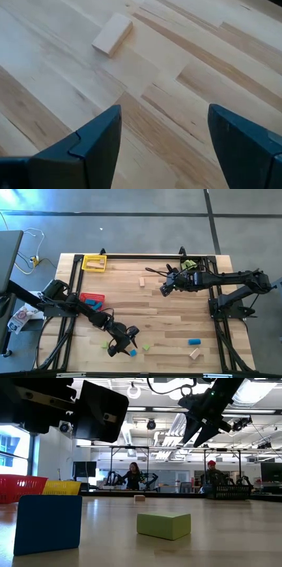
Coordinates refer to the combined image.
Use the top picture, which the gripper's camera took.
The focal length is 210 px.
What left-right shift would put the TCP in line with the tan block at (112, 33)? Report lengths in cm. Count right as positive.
-6.0
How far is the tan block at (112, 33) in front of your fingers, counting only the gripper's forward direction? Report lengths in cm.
20.4
